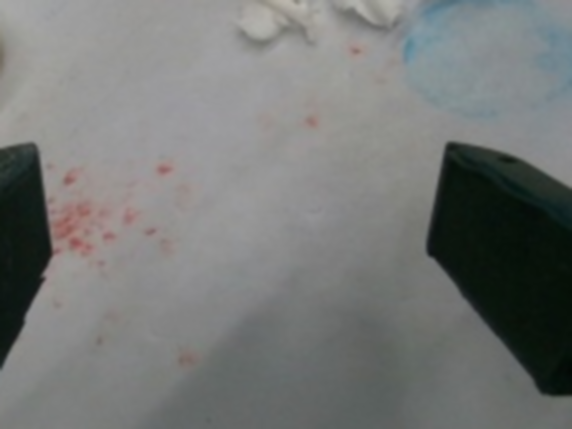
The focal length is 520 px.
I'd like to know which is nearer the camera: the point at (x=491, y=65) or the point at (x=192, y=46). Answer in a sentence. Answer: The point at (x=491, y=65) is nearer the lens.
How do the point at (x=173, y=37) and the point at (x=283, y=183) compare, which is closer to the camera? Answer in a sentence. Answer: That would be the point at (x=283, y=183).
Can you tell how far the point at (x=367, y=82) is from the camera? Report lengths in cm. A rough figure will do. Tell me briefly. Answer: Roughly 16cm.
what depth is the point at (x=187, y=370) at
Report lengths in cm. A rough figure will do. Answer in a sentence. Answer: It's about 12cm away.
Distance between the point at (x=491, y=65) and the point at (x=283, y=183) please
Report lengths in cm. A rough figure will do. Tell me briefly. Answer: About 7cm.
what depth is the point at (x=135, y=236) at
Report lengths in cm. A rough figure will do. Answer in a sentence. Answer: The point at (x=135, y=236) sits about 14cm away.
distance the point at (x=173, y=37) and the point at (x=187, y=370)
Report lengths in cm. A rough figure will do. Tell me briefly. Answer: Straight line: 12cm.
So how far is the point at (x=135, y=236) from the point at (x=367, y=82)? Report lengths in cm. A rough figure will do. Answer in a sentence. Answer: It comes to 8cm.
